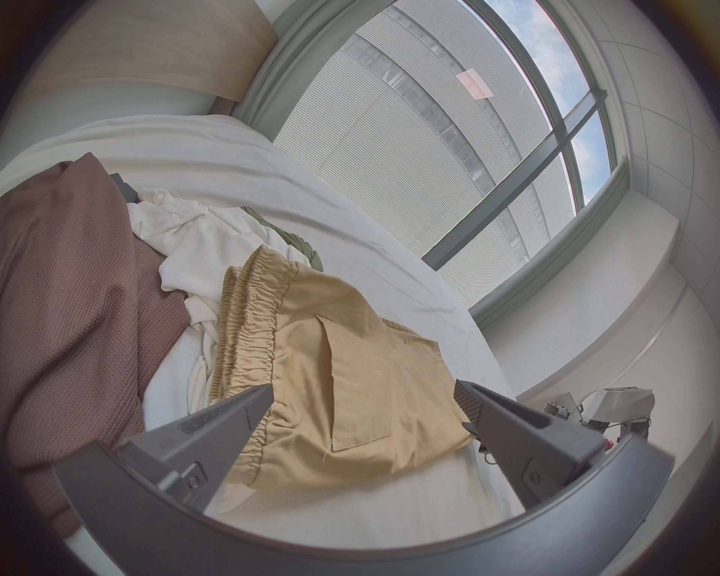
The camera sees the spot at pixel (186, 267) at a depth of 14 cm.
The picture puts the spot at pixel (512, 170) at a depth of 106 cm.
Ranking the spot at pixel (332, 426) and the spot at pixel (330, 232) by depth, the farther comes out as the spot at pixel (330, 232).
